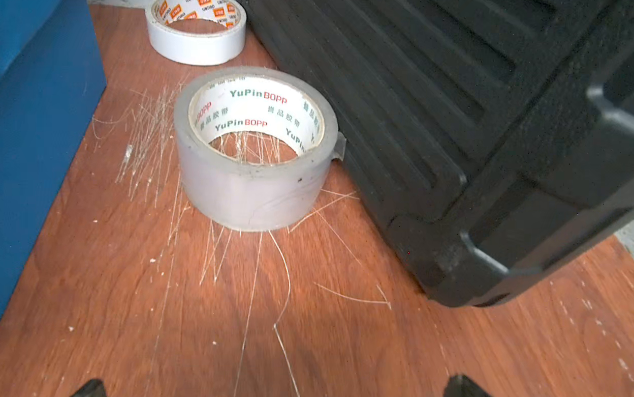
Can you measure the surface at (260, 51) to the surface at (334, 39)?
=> Just about 5.2 inches.
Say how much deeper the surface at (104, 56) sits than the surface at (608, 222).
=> The surface at (104, 56) sits 5.8 inches further back.
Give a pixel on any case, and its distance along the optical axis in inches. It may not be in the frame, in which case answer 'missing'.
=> (467, 61), 5.4 inches
